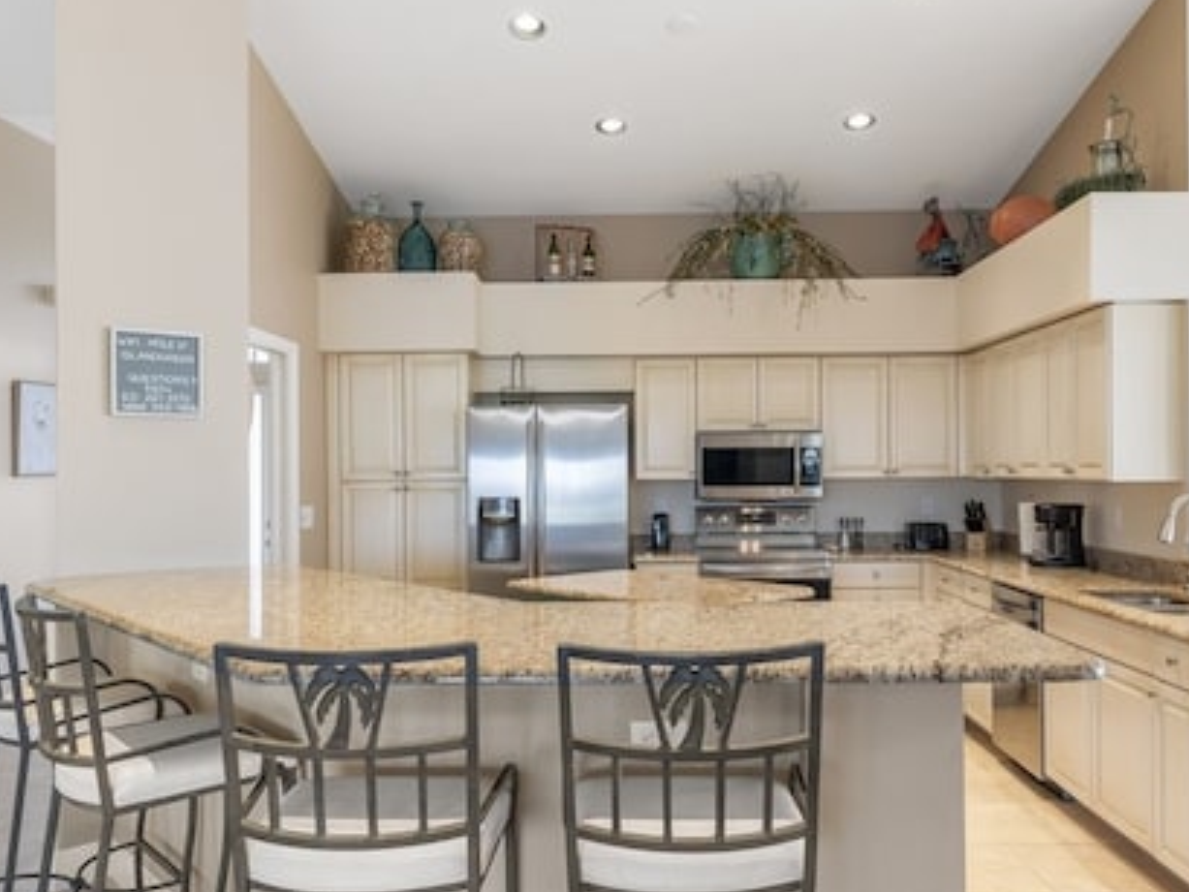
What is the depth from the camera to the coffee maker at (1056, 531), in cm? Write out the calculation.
Opposite edges: (1057, 502), (1057, 566)
Actual size across the line of sight ≈ 31.6 cm
Apparent size = 566 - 502 = 64 px
Focal length ≈ 970 px
Depth = focal length · actual size / apparent size = 970 · 31.6 / 64 = 478.9 cm
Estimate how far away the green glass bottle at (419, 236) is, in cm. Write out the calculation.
Opposite edges: (417, 200), (417, 272)
Actual size across the line of sight ≈ 40.4 cm
Apparent size = 272 - 200 = 72 px
Depth = focal length · actual size / apparent size = 970 · 40.4 / 72 = 544.3 cm
